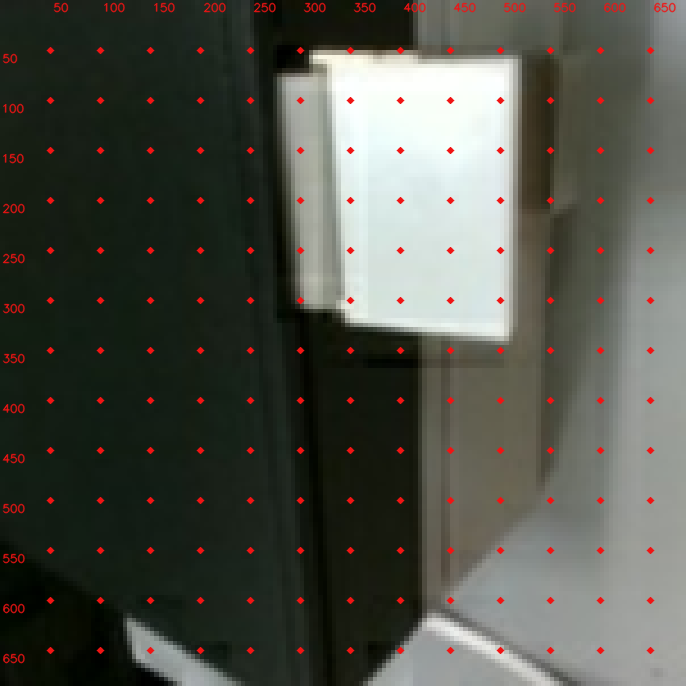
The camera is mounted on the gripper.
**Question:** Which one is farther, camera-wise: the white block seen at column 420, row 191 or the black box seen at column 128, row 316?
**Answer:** The black box

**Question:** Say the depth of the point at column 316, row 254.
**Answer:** 15.7 cm

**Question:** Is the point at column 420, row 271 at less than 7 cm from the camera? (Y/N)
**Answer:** N

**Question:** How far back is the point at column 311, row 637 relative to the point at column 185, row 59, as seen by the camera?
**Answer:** 4.6 cm

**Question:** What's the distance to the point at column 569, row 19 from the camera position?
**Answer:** 22.8 cm

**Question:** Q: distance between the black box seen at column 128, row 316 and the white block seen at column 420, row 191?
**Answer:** 7.8 cm

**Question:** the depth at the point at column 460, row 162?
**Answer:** 13.7 cm

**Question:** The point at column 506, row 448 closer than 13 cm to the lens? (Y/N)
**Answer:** N

